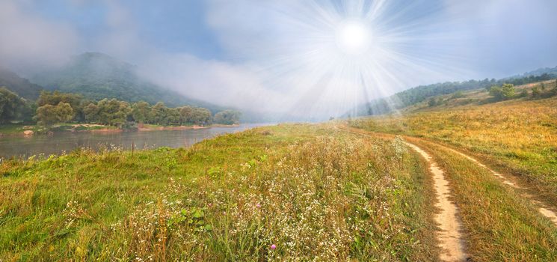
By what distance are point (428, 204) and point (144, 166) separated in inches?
467

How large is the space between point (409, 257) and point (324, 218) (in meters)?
1.81

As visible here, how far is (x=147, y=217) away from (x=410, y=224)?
6.22 meters

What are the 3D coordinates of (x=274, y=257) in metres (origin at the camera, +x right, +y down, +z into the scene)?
(-0.07, 2.29, 3.66)

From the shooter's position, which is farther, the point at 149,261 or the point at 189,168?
the point at 189,168

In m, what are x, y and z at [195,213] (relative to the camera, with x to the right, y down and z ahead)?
(-1.76, 1.75, 4.29)

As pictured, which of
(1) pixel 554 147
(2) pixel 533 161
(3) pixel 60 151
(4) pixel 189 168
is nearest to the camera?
(4) pixel 189 168

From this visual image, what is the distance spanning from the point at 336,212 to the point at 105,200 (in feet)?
20.2

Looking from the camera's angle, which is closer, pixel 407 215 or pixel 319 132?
pixel 407 215

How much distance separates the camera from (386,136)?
2856cm

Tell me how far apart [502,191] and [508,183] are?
2.51 m

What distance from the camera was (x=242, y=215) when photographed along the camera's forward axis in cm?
442

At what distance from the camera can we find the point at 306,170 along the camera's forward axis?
854 centimetres

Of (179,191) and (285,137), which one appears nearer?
(179,191)

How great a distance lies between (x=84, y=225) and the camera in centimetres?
419

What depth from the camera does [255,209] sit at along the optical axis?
15.0ft

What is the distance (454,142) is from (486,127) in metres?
12.9

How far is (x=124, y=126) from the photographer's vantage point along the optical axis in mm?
70812

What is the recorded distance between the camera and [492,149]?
16.4 m

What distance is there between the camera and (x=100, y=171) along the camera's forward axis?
8625 millimetres

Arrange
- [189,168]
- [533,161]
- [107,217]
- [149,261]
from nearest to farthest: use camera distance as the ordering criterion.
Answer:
[149,261] < [107,217] < [189,168] < [533,161]

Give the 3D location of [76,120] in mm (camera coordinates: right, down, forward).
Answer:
(-65217, -3261, 65500)

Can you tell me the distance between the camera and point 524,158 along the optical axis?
13398mm
